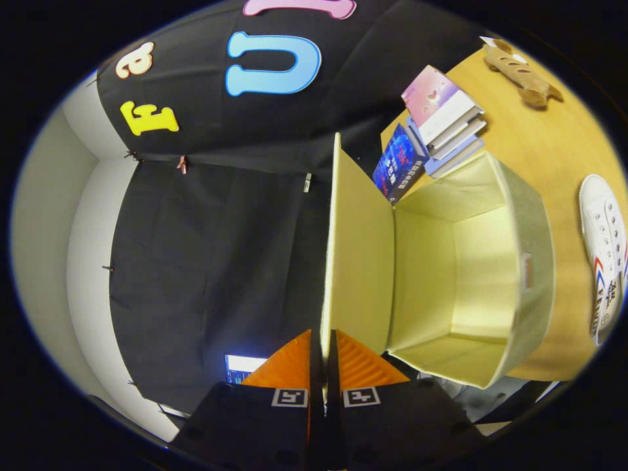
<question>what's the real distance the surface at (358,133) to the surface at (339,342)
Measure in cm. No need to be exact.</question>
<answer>93 cm.</answer>
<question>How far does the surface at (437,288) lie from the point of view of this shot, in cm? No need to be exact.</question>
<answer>29 cm.</answer>
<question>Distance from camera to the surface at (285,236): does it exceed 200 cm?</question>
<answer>No.</answer>
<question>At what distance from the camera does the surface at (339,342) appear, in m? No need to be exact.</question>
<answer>0.11 m.</answer>
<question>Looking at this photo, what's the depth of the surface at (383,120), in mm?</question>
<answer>722 mm.</answer>
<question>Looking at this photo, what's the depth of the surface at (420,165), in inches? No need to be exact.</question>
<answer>17 in.</answer>
